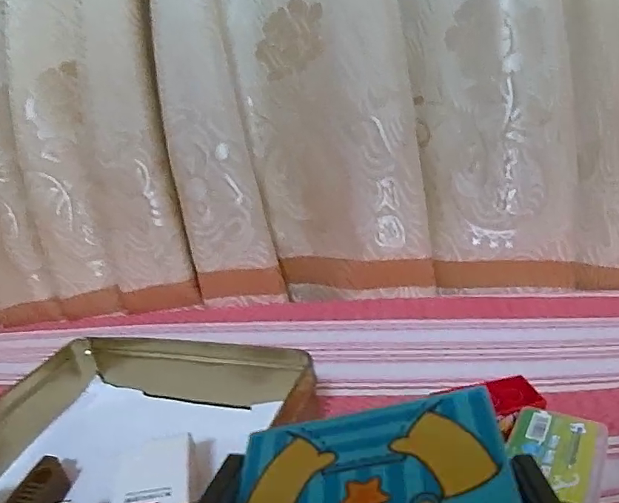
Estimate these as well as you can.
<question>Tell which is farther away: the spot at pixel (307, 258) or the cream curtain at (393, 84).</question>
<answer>The spot at pixel (307, 258).</answer>
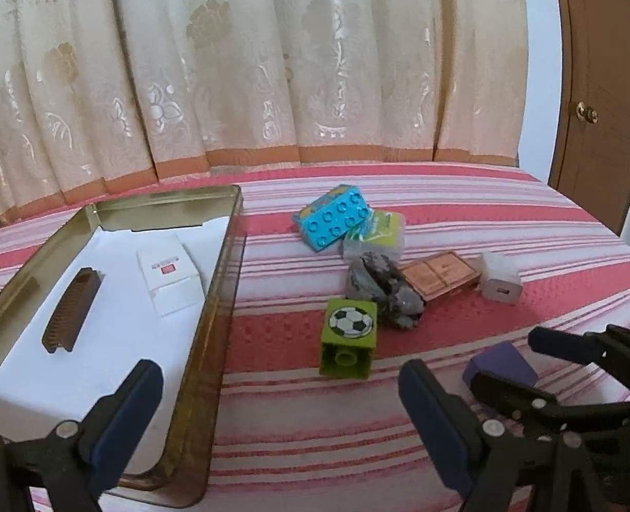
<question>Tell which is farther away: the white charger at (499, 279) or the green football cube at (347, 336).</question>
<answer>The white charger.</answer>
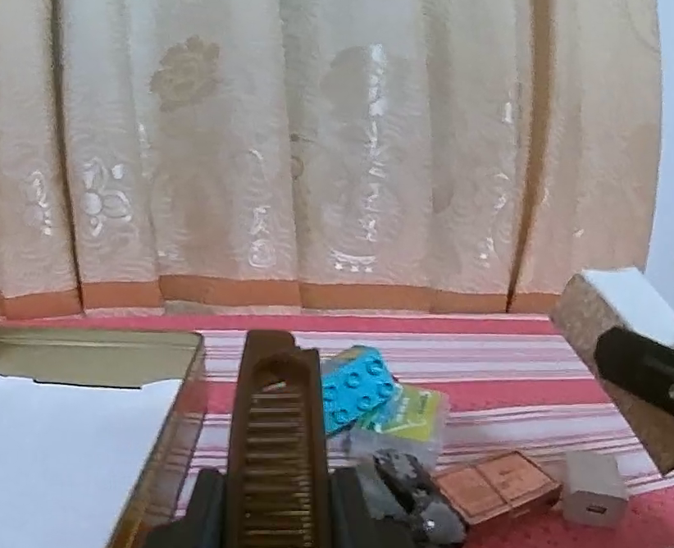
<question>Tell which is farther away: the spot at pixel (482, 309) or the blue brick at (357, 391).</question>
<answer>The spot at pixel (482, 309).</answer>
